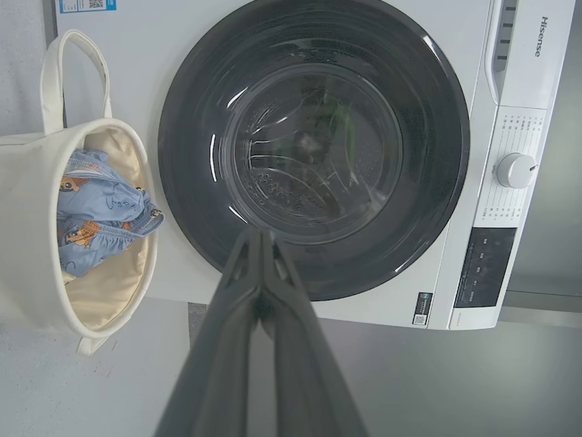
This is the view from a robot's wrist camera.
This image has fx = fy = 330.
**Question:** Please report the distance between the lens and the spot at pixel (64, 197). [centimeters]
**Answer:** 41.0 cm

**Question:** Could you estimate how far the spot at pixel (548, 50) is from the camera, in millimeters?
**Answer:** 499 mm

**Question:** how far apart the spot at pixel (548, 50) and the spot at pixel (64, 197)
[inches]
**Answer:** 28.6 in

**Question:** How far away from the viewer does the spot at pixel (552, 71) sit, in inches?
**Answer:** 20.1 in

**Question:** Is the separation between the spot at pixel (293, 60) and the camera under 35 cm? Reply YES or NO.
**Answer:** NO

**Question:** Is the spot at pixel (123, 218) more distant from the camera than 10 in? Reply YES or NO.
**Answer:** YES

